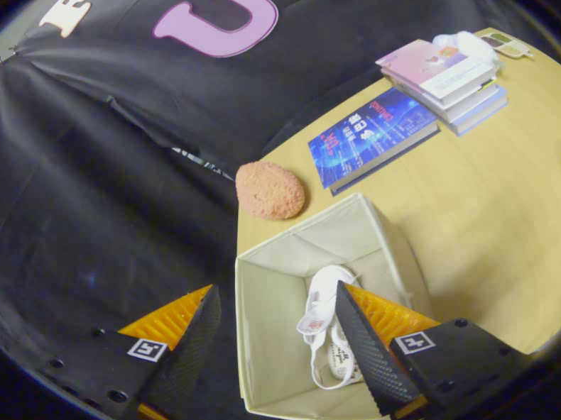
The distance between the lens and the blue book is 41 centimetres.
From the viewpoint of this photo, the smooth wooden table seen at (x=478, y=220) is 24 centimetres away.
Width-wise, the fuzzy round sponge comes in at 16 centimetres.
